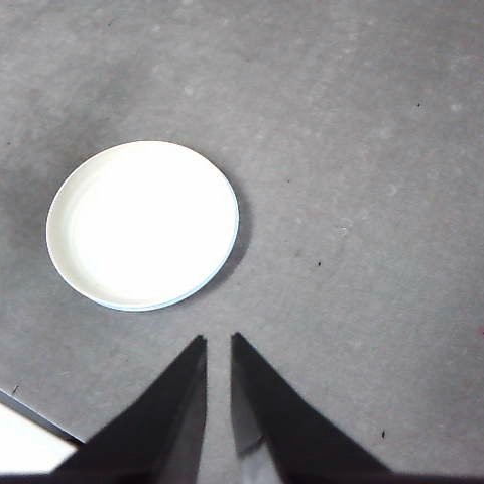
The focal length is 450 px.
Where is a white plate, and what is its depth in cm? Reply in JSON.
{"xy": [142, 219], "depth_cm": 50.8}
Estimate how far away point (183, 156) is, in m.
0.523
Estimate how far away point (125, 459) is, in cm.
6.9
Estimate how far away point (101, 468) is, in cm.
6.7
